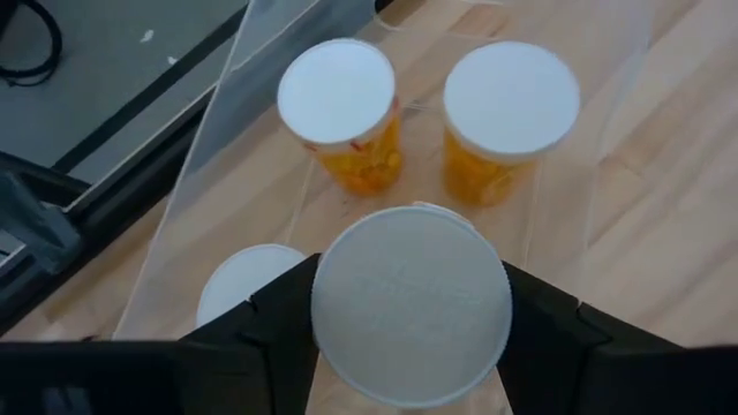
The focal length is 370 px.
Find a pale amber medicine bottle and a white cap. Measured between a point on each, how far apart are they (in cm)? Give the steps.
Pale amber medicine bottle: at (337, 99), depth ≈ 13.5 cm
White cap: at (511, 92), depth ≈ 12.8 cm
Offset across the image ≈ 6.1 cm
Depth offset = 13.5 − 12.8 = 0.7 cm
Total distance = √(offset across the image² + depth offset²) = √(6.1² + 0.7²) = 6.1 cm
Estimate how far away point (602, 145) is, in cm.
18.8
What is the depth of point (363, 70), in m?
0.138
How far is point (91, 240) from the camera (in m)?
0.203
